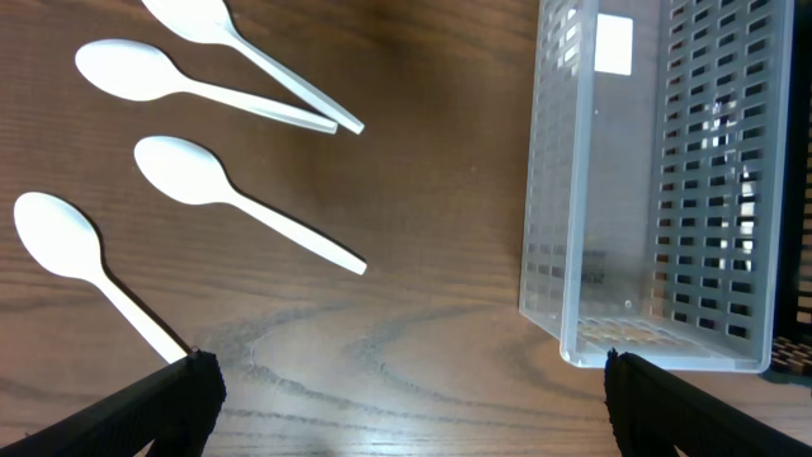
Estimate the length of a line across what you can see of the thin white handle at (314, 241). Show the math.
Actual span ≈ 9.9 cm
Edge pixels: (234, 198), (364, 269)
Span in the image = √((364 − 234)² + (269 − 198)²) = 148 px
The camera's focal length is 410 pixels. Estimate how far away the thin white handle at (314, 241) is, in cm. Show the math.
Depth = focal length × actual span ÷ span in the image = 410 × 9.9 ÷ 148 = 27.4 cm
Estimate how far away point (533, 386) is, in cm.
30.7
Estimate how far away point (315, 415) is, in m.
0.281
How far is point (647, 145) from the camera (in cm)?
32.2
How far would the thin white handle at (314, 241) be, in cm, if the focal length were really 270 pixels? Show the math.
Depth = focal length × actual span ÷ span in the image = 270 × 9.9 ÷ 148 = 18.1 cm
